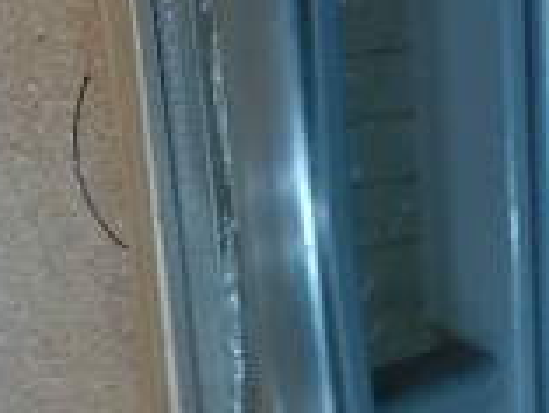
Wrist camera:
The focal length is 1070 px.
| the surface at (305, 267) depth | 167 millimetres |
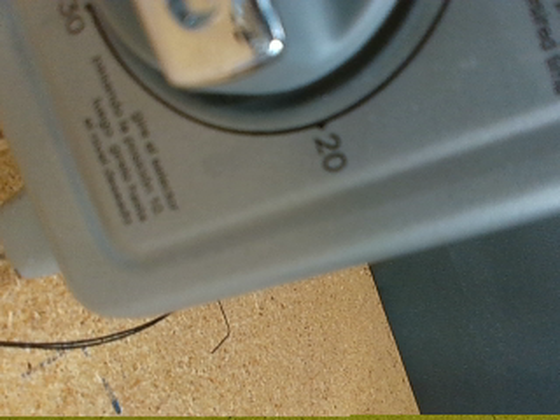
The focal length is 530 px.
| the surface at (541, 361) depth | 419 millimetres |
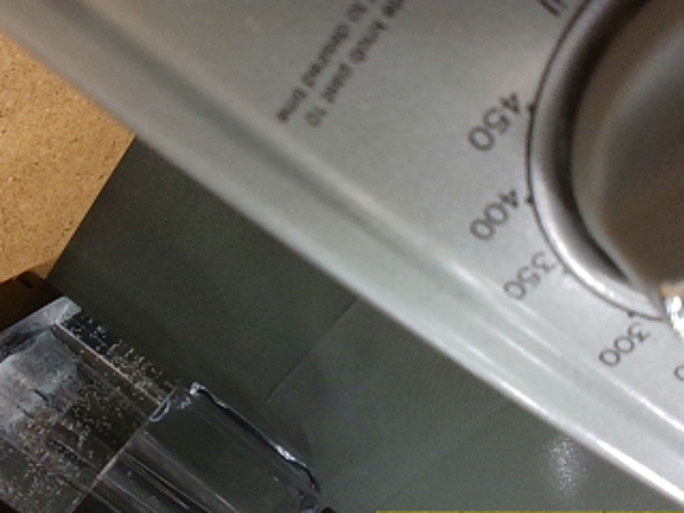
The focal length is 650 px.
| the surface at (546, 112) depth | 64 millimetres |
